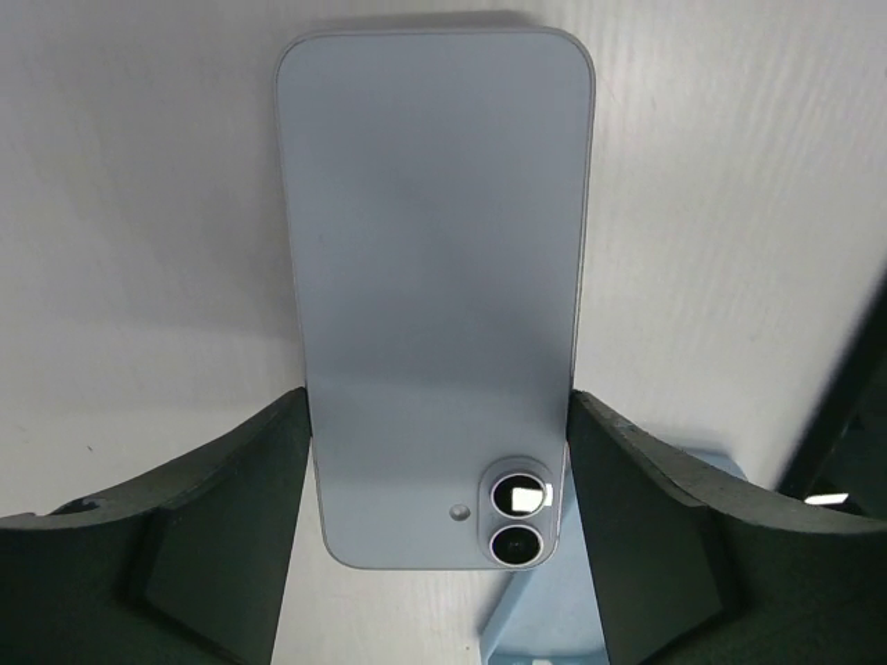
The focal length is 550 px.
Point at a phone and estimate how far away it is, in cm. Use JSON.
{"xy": [435, 146], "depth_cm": 12.1}
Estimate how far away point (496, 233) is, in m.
0.128
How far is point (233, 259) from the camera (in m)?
0.147
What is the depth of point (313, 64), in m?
0.114
